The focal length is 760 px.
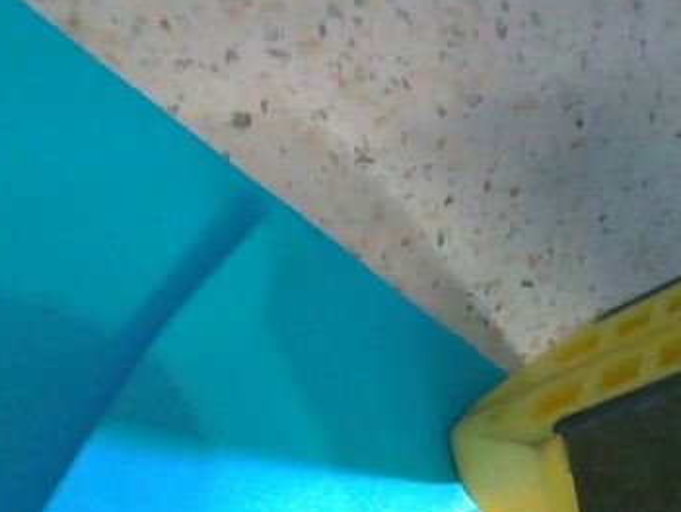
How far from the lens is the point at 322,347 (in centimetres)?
14.0

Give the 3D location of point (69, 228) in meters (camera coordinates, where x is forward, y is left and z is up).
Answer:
(0.132, 0.044, 0.004)

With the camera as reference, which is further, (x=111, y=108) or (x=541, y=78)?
(x=541, y=78)

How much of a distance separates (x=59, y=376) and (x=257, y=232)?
0.132ft

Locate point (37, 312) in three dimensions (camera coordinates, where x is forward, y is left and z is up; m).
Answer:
(0.128, 0.048, -0.009)

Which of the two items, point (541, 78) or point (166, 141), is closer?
point (166, 141)

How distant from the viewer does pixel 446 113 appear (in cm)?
15.9

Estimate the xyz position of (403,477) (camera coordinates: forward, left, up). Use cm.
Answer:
(14.1, -1.2, -4.2)

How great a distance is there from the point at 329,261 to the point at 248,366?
2.5cm

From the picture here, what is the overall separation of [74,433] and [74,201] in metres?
0.038

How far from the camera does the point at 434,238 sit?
15.4 centimetres

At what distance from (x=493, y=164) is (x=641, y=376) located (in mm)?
65

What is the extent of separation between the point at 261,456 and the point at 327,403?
0.59 inches

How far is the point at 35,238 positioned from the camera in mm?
130

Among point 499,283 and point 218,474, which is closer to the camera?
point 218,474

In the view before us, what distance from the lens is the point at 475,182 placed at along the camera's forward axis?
159 millimetres

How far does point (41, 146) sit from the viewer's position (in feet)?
0.435

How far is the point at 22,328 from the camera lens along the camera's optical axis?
0.127m

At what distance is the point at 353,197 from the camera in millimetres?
150

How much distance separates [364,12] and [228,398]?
0.081m

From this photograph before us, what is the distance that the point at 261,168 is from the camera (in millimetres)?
145
